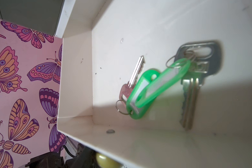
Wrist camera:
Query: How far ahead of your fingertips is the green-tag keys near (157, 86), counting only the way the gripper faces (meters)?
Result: 0.018 m
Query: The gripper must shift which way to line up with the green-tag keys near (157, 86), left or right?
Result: right
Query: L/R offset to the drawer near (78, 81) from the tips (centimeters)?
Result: left by 6.8 cm
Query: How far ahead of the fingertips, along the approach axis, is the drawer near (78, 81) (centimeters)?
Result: 10.5 cm
